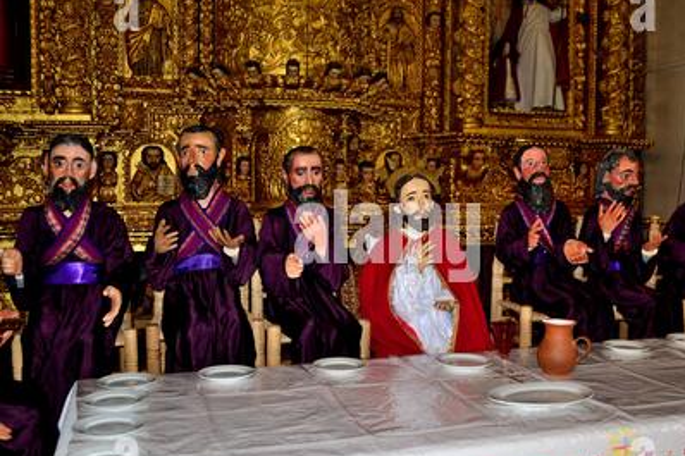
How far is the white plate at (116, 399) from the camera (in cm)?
227.0
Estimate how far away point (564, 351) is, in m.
2.52
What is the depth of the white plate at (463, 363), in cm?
271.9
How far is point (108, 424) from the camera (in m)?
2.04
